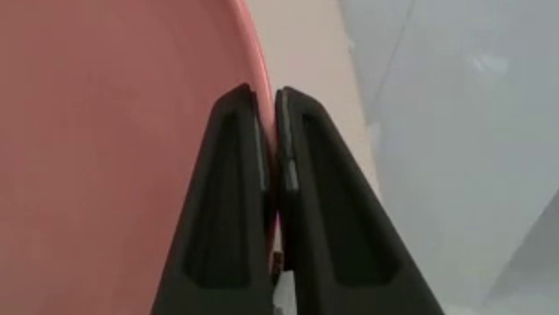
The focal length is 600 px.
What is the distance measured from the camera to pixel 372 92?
3.604 ft

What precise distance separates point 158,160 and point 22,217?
0.168 feet

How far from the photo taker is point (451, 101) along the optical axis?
112.0 centimetres

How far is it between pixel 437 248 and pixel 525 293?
218mm

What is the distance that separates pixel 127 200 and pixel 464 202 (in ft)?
3.997

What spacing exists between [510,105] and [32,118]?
1080 millimetres

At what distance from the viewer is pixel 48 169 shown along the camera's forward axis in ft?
0.539

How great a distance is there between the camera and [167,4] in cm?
14.1

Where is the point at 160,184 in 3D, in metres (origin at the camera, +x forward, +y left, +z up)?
(0.150, 0.031, -0.007)

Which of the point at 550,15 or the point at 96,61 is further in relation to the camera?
the point at 550,15

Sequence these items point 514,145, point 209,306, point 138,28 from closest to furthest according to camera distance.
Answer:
point 209,306, point 138,28, point 514,145

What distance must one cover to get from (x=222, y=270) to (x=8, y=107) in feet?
0.365

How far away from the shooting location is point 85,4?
153 millimetres

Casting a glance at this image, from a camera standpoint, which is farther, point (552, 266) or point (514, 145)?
point (552, 266)

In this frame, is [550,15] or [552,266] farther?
[552,266]

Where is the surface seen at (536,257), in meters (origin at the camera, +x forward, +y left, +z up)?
(1.475, -0.597, -0.234)

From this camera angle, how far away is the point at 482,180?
1.252 m

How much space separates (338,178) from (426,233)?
51.06 inches

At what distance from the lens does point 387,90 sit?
1.107 metres

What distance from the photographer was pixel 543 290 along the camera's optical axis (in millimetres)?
1412

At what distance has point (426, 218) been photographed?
1326mm

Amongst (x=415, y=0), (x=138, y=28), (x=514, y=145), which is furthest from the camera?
(x=514, y=145)

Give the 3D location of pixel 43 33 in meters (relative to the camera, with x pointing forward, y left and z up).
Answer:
(0.159, 0.067, 0.035)
